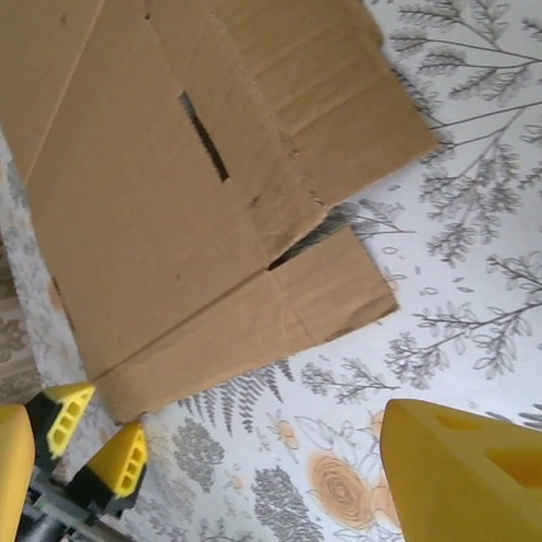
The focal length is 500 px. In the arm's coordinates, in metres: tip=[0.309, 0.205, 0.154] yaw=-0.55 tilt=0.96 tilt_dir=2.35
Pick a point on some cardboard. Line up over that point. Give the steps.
Cardboard: pixel (218, 99)
Spot straight below the gripper: (525, 276)
Offset right in the image ≈ -0.134 m
Offset up in the image ≈ 0.065 m
Image right, in the arm's axes = (cos(yaw), sin(yaw)) = (cos(-0.55), sin(-0.55)) = (0.853, -0.523)
Image up, in the arm's axes = (-sin(yaw), cos(yaw)) = (0.523, 0.853)
Move = offset right * image right + offset up * image up = -0.134 * (0.853, -0.523) + 0.065 * (0.523, 0.853) = (-0.080, 0.126) m
Goal = tip + move = (0.309, 0.205) + (-0.080, 0.126) = (0.229, 0.331) m
Distance to move = sqrt((-0.080)^2 + 0.126^2) = 0.149 m
Lined up before moving (within 0.02 m)? 0.149 >= 0.02, so no
